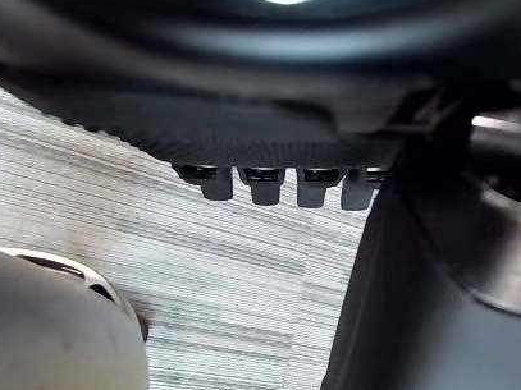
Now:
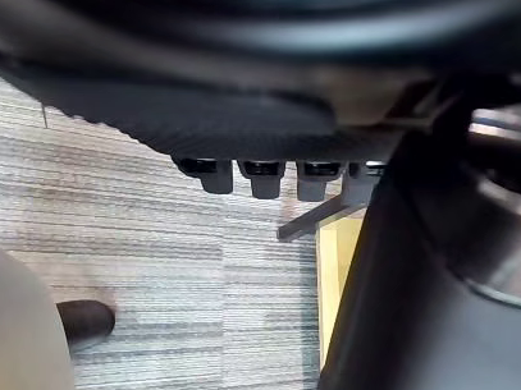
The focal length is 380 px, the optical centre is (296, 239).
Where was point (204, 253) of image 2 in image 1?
[288, 267]
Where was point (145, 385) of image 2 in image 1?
[213, 379]
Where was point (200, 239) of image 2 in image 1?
[286, 253]
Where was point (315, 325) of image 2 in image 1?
hidden
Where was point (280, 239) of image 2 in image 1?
hidden
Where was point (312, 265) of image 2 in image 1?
hidden
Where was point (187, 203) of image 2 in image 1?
[282, 217]
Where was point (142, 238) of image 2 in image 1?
[238, 242]
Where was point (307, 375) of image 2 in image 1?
out of view
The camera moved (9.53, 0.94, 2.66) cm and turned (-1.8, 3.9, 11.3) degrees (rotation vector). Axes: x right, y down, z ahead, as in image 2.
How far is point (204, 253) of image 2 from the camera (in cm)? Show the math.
Match in image 1: (288, 267)
Lens distortion: small
With the camera's turn undone = (288, 267) rotated by (1.8, -3.9, -11.3) degrees = (267, 259)
Parallax in x = 267 - 204 = 63 px
Pixels from centre = 267 - 296 = -29 px
Depth = (focal length * move right - pixels from centre * move ahead) / parallax = (380 * 9.53 - (-29) * 2.66) / 63 = (3621.4 - (-77.14)) / 63 = 3698.54 / 63 = 58.7 cm
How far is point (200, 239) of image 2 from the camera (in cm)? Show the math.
Match in image 1: (286, 253)
Lens distortion: small
With the camera's turn undone = (286, 253) rotated by (1.8, -3.9, -11.3) degrees = (262, 245)
Parallax in x = 262 - 200 = 62 px
Pixels from centre = 262 - 296 = -34 px
Depth = (focal length * move right - pixels from centre * move ahead) / parallax = (380 * 9.53 - (-34) * 2.66) / 62 = (3621.4 - (-90.44)) / 62 = 3711.84 / 62 = 59.9 cm
